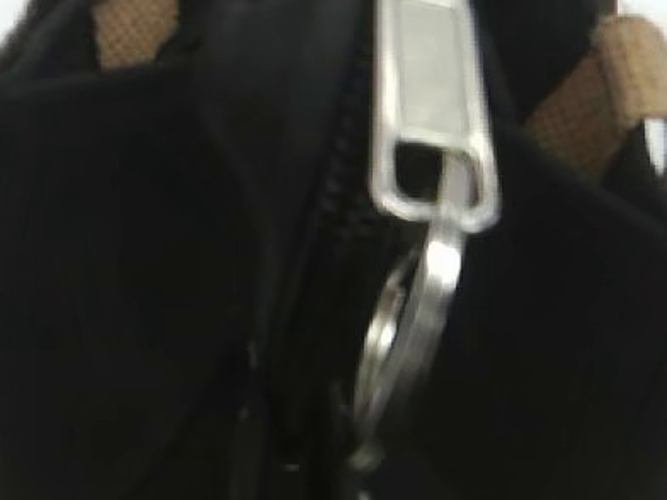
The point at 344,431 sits 8.8cm from the camera.
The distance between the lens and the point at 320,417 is 9.6cm.
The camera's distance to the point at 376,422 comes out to 8.3cm.
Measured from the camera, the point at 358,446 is 9.0cm away.
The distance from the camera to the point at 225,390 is 10.3cm.
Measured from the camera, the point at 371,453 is 8.9cm away.
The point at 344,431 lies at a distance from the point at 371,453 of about 0.4cm.
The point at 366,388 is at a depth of 8.4cm.
